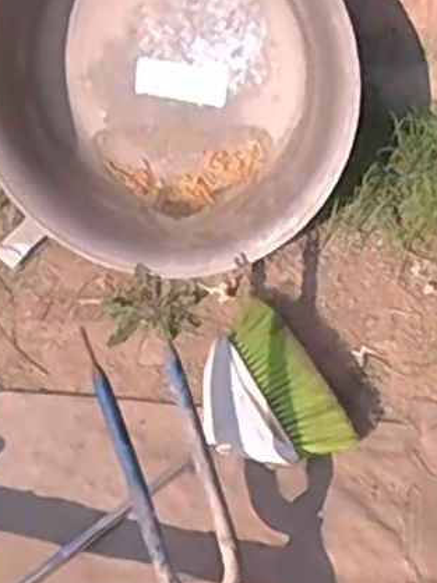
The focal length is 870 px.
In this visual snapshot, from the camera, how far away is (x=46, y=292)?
1428 mm

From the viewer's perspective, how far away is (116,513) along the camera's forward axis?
118.9 cm

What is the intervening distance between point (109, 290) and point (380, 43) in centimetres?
61.9

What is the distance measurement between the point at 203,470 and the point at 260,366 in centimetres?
23.9

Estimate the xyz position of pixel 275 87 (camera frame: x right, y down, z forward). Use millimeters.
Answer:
(96, -336, 1464)

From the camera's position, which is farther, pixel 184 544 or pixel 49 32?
pixel 49 32

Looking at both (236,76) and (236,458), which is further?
(236,76)

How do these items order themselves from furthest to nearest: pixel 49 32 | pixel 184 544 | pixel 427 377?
pixel 49 32
pixel 427 377
pixel 184 544

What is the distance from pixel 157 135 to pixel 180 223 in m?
0.161

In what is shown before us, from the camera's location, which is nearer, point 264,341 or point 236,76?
point 264,341

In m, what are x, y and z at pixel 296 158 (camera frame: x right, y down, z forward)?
(0.128, -0.215, 1.428)

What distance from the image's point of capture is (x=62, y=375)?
1333mm

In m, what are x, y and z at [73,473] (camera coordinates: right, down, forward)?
(-0.204, 0.258, 1.234)

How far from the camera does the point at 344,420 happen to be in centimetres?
119.9

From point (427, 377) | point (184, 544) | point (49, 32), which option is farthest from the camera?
point (49, 32)

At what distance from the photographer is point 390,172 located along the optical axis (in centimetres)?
146.1

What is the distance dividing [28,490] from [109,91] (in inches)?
26.47

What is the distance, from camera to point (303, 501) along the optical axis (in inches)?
46.58

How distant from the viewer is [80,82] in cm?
149.6

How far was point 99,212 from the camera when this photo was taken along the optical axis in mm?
1467

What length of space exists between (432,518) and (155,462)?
1.284 feet

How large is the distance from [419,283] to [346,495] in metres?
0.396

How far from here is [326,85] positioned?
4.470 ft
